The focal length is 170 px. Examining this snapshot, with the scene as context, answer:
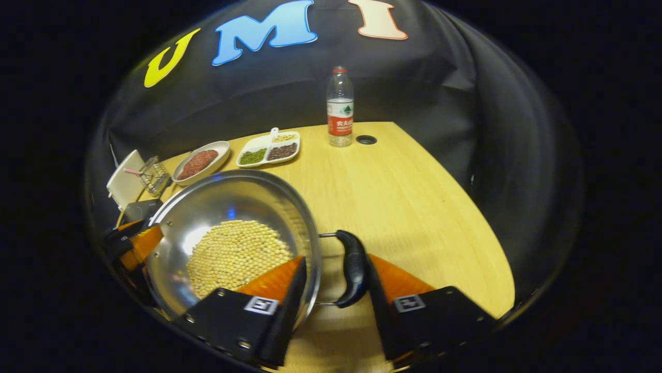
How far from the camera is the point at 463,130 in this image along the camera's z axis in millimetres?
467

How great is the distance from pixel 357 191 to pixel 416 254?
145 millimetres

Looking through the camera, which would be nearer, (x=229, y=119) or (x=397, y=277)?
(x=397, y=277)

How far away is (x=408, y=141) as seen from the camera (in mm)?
399

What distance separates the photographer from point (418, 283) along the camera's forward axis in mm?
82

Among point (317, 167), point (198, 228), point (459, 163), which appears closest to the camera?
point (198, 228)

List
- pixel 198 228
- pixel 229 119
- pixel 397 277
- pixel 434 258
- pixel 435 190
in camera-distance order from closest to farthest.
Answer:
pixel 397 277 < pixel 434 258 < pixel 198 228 < pixel 435 190 < pixel 229 119

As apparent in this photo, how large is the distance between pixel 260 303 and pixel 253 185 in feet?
0.577

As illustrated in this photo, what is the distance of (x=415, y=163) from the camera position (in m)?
0.320

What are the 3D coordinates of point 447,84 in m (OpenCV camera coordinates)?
(0.406, -0.423, 0.361)

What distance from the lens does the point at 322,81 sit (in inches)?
15.83

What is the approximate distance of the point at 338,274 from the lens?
170mm

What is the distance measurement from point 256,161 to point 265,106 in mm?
256

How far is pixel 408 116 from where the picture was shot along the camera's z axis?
19.07 inches

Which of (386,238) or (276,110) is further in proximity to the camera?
(276,110)

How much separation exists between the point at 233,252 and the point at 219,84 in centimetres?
56.9

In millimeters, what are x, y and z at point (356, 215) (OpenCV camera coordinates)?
(35, 41, 235)

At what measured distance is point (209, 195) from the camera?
213 millimetres

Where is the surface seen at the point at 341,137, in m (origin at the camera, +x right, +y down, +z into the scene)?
(0.021, -0.143, 0.374)

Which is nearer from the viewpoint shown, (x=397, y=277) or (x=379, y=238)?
(x=397, y=277)

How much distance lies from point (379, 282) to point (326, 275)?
98 mm

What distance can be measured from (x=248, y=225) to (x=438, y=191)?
31.9cm

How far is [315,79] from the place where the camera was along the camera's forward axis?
39.3 cm
